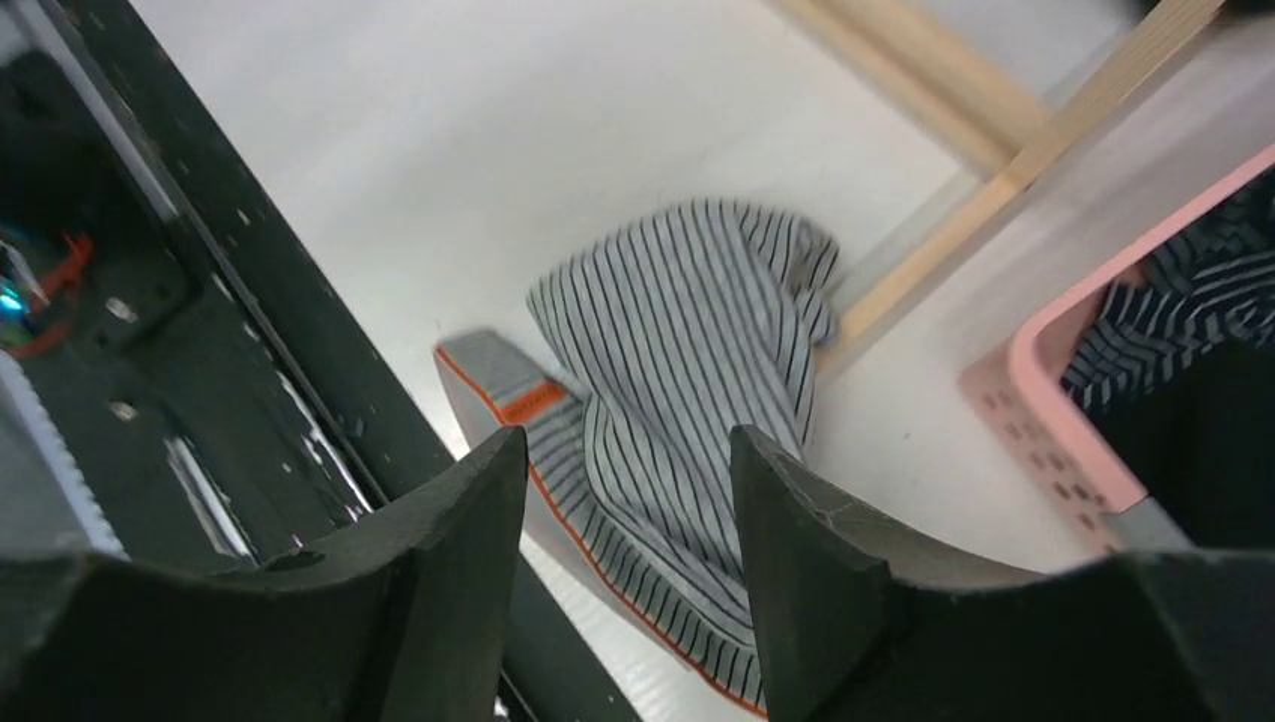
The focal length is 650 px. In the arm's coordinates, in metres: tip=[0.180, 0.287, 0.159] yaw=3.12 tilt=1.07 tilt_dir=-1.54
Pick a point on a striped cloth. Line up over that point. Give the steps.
Striped cloth: at (1202, 304)
Going straight down, the gripper lands at: (658, 455)
Gap right in the picture ≈ 0.229 m
Gap up in the picture ≈ 0.062 m
Picture right, in the arm's axes = (cos(yaw), sin(yaw)) = (cos(3.12), sin(3.12)) = (-1.000, 0.022)
Picture up, in the arm's axes = (-sin(yaw), cos(yaw)) = (-0.022, -1.000)
Move = gap right × picture right + gap up × picture up = 0.229 × (-1.000, 0.022) + 0.062 × (-0.022, -1.000) = (-0.230, -0.057) m
New position = tip + move = (0.180, 0.287) + (-0.230, -0.057) = (-0.050, 0.230) m
Distance to move = √((-0.230)² + (-0.057)²) = 0.237 m
Already lined up (within 0.02 m)? 0.237 ≥ 0.02, so no
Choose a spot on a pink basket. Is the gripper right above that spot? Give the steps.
Pink basket: at (1081, 467)
Going straight down, the gripper lands at: (658, 455)
Gap right in the picture ≈ 0.140 m
Gap up in the picture ≈ -0.006 m
Picture right, in the arm's axes = (cos(yaw), sin(yaw)) = (cos(3.12), sin(3.12)) = (-1.000, 0.022)
Picture up, in the arm's axes = (-sin(yaw), cos(yaw)) = (-0.022, -1.000)
Move = gap right × picture right + gap up × picture up = 0.140 × (-1.000, 0.022) + (-0.006) × (-0.022, -1.000) = (-0.140, 0.009) m
New position = tip + move = (0.180, 0.287) + (-0.140, 0.009) = (0.040, 0.296) m
Distance to move = √((-0.140)² + 0.009²) = 0.140 m
Lined up (within 0.02 m)? 0.140 ≥ 0.02, so no
